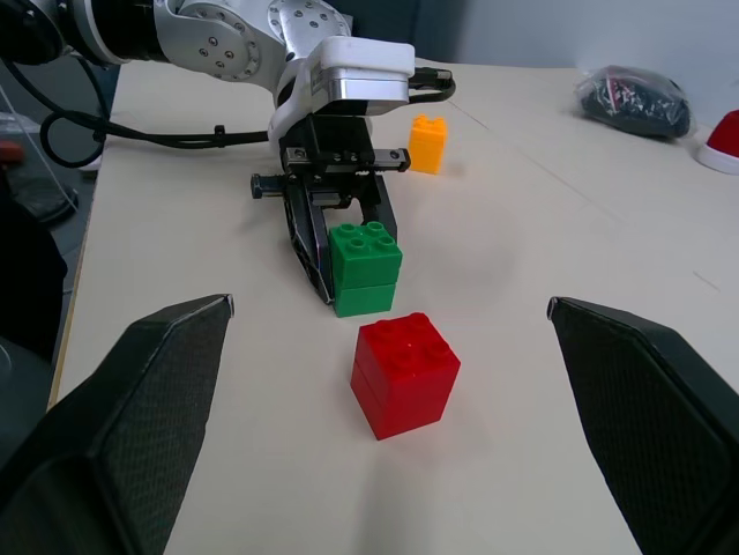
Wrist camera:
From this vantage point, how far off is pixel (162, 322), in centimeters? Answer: 7.3
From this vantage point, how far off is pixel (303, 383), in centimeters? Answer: 20.3
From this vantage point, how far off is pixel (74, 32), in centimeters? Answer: 29.3
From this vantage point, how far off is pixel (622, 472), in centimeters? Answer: 7.4
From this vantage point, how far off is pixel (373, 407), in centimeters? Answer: 18.4
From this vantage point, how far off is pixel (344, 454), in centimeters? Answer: 17.8
